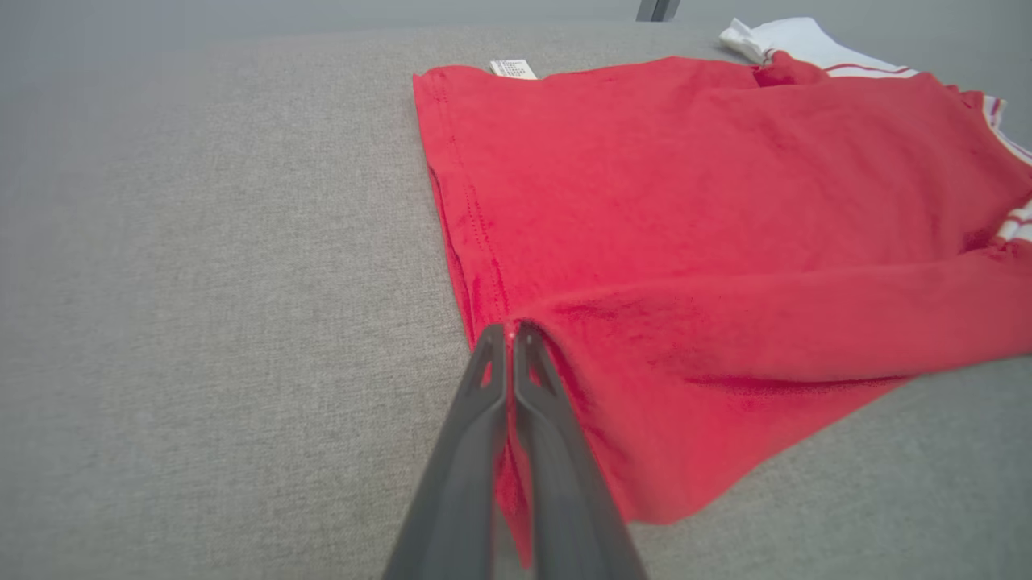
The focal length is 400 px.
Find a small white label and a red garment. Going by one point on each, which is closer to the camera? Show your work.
Small white label: pixel (513, 69), depth ≈ 26.3 cm
Red garment: pixel (729, 216), depth ≈ 19.9 cm
Depths: 19.9 < 26.3
Closer to the camera: red garment
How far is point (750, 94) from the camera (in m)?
0.246
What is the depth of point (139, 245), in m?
0.173
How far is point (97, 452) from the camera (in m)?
0.132
